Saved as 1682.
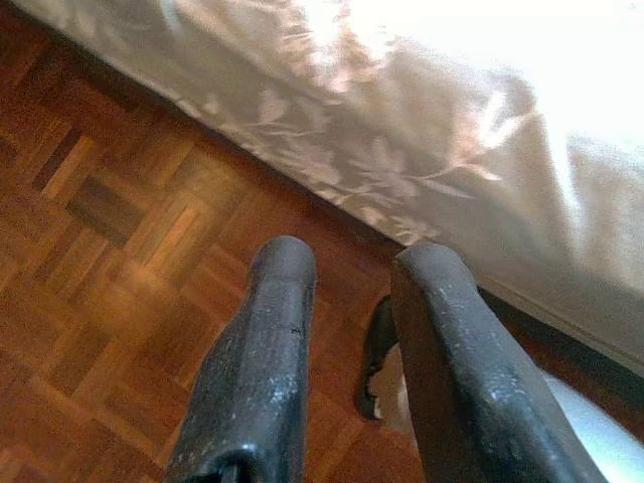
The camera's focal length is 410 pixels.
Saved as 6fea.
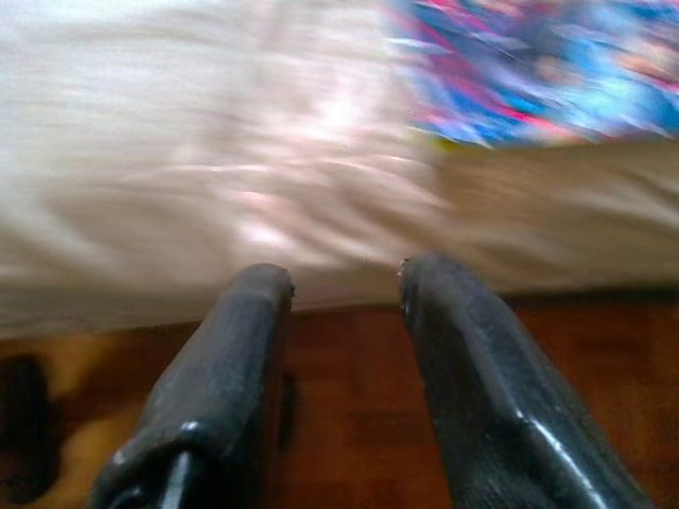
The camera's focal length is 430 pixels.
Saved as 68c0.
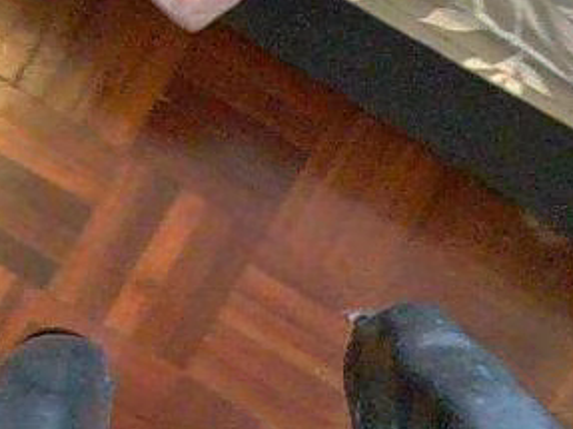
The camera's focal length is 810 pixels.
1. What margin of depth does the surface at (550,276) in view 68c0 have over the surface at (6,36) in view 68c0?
9.7 cm
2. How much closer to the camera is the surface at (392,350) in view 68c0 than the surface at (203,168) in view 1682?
63.3 cm
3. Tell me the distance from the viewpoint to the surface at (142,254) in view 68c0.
65.2 cm
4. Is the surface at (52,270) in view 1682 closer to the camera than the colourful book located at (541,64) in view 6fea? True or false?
False
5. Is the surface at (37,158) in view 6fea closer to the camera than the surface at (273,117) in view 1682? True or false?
True
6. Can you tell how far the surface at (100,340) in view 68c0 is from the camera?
64.4 cm
